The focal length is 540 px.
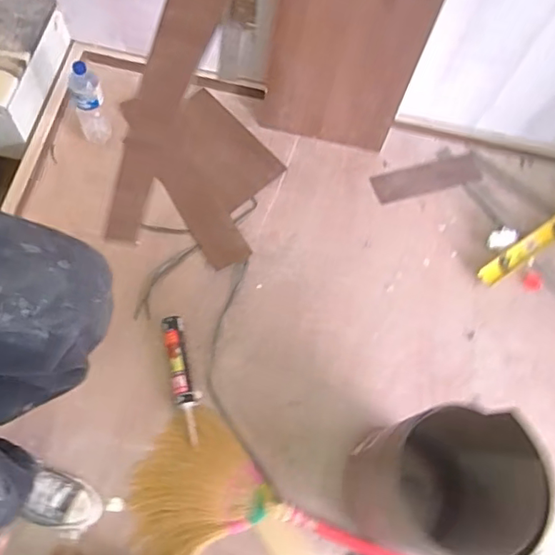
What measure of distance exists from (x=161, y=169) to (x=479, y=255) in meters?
0.87

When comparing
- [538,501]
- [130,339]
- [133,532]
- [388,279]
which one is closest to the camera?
[538,501]

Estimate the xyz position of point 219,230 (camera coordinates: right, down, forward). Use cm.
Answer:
(-15.1, -12.3, 140.0)

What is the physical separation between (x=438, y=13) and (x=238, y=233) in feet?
2.24

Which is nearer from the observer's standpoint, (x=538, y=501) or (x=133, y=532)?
(x=538, y=501)

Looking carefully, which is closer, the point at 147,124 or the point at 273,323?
the point at 273,323

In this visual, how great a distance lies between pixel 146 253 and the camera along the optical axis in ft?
4.50

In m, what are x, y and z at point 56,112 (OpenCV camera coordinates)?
(-0.608, -0.453, 1.467)

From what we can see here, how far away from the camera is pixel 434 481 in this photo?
115.8cm

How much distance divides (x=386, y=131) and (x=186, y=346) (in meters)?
0.78

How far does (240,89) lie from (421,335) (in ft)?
2.75

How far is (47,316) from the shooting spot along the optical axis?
0.65 meters

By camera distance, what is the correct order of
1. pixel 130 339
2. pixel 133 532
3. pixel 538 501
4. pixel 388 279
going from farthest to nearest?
pixel 388 279
pixel 130 339
pixel 133 532
pixel 538 501

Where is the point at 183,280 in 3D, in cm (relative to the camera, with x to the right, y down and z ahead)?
(-23.5, 0.7, 134.4)

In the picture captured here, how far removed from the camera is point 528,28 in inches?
47.13

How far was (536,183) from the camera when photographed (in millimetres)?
1529

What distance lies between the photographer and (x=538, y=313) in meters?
1.36

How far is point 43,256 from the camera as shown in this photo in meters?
0.63

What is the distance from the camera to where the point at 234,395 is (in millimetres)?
1240

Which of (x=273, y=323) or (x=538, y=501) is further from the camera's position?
(x=273, y=323)

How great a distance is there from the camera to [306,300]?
1352 mm

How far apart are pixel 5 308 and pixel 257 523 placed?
2.543 ft

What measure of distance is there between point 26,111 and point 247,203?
0.61 meters
